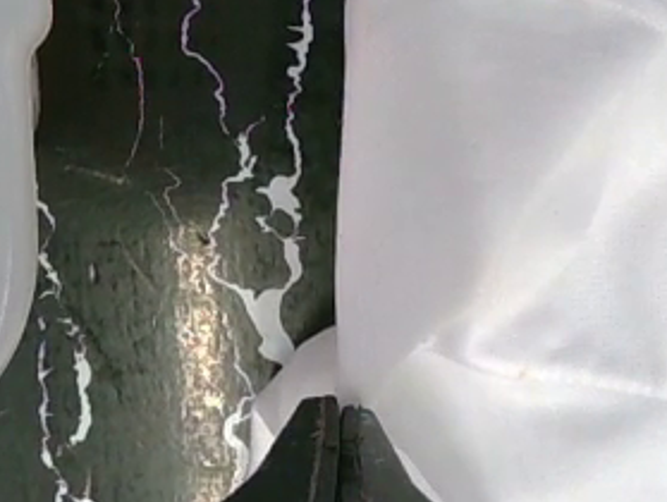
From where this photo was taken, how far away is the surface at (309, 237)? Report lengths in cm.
23.2 cm
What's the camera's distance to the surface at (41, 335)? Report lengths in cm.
24.4 cm
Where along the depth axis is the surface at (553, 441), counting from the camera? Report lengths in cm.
22.5 cm
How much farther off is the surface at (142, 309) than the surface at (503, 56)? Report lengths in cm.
3.2 cm
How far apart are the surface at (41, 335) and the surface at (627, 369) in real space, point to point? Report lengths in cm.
14.9 cm
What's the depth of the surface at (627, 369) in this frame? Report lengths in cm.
22.3 cm
